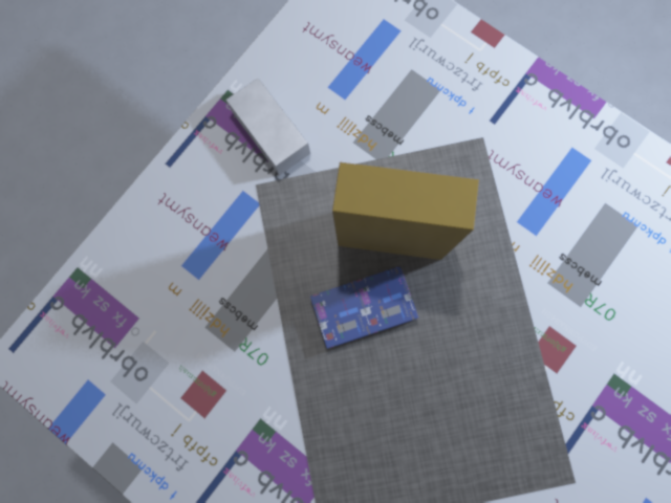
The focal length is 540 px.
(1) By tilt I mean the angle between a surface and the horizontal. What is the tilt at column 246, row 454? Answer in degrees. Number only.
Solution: 0
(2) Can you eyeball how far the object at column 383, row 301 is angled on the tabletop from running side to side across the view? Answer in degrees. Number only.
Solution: 18
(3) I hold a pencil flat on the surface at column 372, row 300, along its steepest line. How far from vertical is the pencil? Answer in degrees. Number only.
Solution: 90
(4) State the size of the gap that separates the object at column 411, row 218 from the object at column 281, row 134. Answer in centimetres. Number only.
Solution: 9.5
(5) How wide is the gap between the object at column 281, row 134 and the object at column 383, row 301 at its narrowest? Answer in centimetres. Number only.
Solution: 18.2
